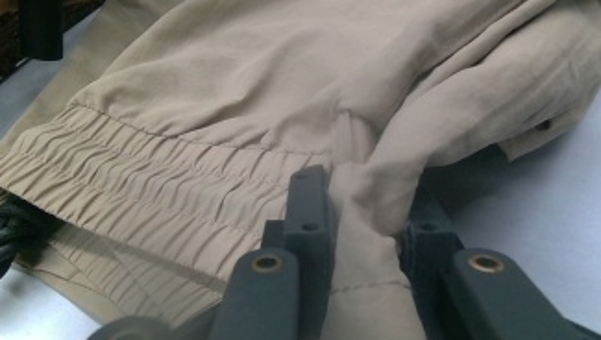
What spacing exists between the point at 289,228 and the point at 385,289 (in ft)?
0.072

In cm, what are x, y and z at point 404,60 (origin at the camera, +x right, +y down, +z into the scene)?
(2.7, -2.8, 10.3)

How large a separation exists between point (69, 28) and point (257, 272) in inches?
13.07

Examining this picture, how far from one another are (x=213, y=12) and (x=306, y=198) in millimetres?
174

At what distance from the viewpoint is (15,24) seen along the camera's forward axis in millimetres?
294

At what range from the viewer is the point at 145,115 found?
199 millimetres

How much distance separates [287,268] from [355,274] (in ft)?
0.058

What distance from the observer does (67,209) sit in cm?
17.4

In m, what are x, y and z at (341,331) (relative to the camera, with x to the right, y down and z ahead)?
(0.008, 0.031, 0.076)

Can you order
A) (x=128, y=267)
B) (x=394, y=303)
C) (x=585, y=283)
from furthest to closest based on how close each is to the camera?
(x=128, y=267), (x=585, y=283), (x=394, y=303)

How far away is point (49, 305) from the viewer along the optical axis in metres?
0.166

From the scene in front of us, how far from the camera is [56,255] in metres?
0.176

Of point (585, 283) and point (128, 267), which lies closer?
point (585, 283)

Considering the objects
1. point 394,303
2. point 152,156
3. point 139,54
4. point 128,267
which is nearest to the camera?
point 394,303

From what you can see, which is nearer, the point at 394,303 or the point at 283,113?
the point at 394,303

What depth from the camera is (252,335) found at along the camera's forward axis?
5.6cm

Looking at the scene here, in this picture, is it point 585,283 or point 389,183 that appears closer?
point 389,183

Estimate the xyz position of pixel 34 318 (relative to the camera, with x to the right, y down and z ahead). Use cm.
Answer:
(-10.7, 6.0, 16.4)

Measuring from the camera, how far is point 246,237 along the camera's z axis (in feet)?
0.448

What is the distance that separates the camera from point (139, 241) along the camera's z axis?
15.6cm

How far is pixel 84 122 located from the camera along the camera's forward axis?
20.2 cm

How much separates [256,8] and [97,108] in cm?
10.0

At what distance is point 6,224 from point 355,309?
0.168m
